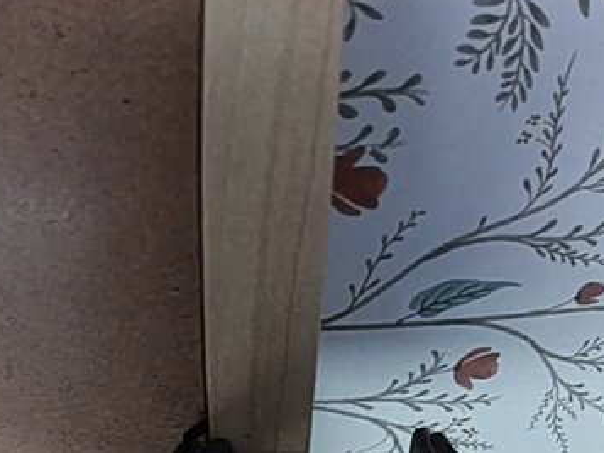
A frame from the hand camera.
> How far from the camera would you say point [493, 420] is?
13.7 centimeters.
> How far from the camera would you say point [425, 44] is?
9.7 centimeters.
> How far from the camera would you say point [496, 26] is?
9.6 centimeters.
> How far from the camera would you say point [263, 105] is?
7.3 centimeters.
> How far from the camera would you say point [195, 173] is?
8.2 centimeters.
